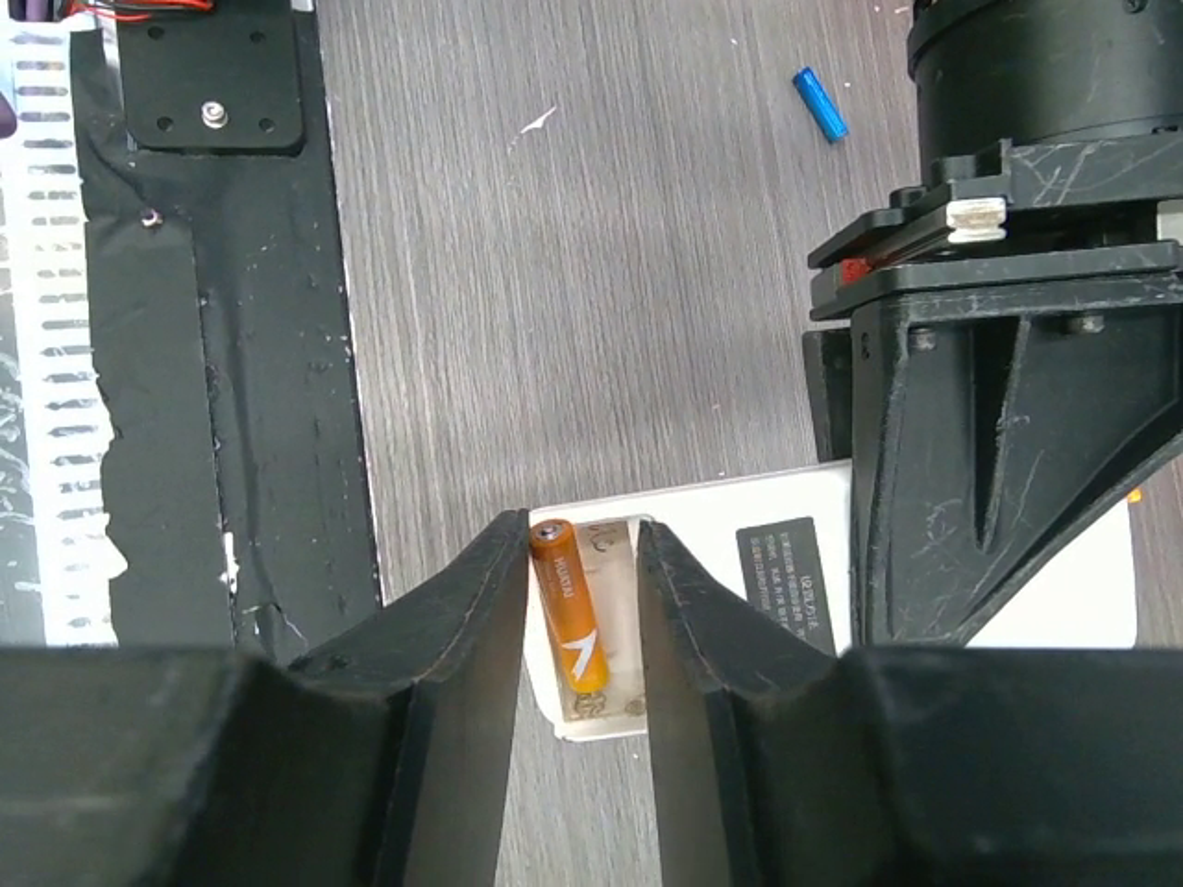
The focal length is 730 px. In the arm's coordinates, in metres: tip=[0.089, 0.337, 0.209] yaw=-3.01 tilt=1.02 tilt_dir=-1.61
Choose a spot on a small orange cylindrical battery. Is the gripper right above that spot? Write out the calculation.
Small orange cylindrical battery: pixel (568, 608)
Where the gripper would land: (574, 530)
Offset right in the image ≈ 0.000 m
Offset up in the image ≈ -0.016 m
Image right, in the arm's axes = (cos(yaw), sin(yaw)) = (cos(-3.01), sin(-3.01)) = (-0.991, -0.131)
Image up, in the arm's axes = (-sin(yaw), cos(yaw)) = (0.131, -0.991)
Move = offset right × image right + offset up × image up = 0.000 × (-0.991, -0.131) + (-0.016) × (0.131, -0.991) = (-0.002, 0.016) m
New position = tip + move = (0.089, 0.337) + (-0.002, 0.016) = (0.087, 0.353) m
Distance to move = √((-0.002)² + 0.016²) = 0.016 m
Lined up (within 0.02 m)? 0.016 < 0.02, so yes
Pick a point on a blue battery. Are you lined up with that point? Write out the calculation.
Blue battery: pixel (816, 97)
Where the gripper would land: (574, 530)
Offset right in the image ≈ 0.179 m
Offset up in the image ≈ 0.239 m
Image right, in the arm's axes = (cos(yaw), sin(yaw)) = (cos(-3.01), sin(-3.01)) = (-0.991, -0.131)
Image up, in the arm's axes = (-sin(yaw), cos(yaw)) = (0.131, -0.991)
Move = offset right × image right + offset up × image up = 0.179 × (-0.991, -0.131) + 0.239 × (0.131, -0.991) = (-0.146, -0.260) m
New position = tip + move = (0.089, 0.337) + (-0.146, -0.260) = (-0.057, 0.077) m
Distance to move = √((-0.146)² + (-0.260)²) = 0.298 m
Lined up (within 0.02 m)? 0.298 ≥ 0.02, so no
